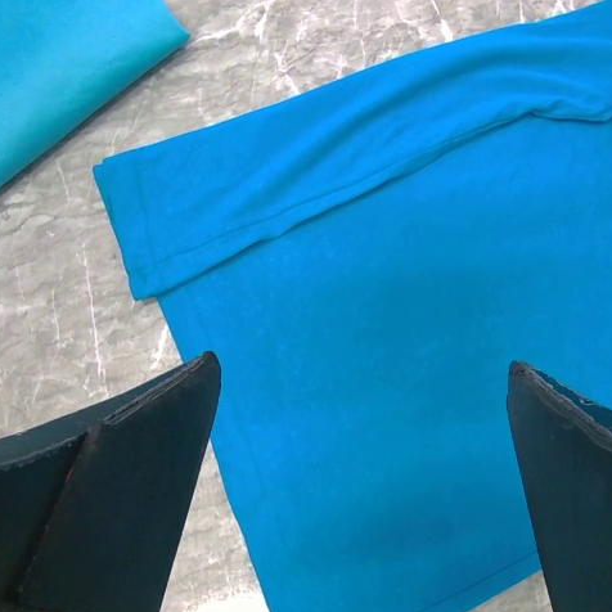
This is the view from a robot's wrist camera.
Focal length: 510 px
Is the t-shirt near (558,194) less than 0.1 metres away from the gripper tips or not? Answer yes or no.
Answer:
No
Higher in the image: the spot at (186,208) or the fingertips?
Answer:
The spot at (186,208)
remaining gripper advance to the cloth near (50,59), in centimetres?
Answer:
~25.1 centimetres
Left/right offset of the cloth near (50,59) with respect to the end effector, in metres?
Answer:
0.215 metres left
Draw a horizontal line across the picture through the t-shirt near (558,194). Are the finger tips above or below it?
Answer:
Below
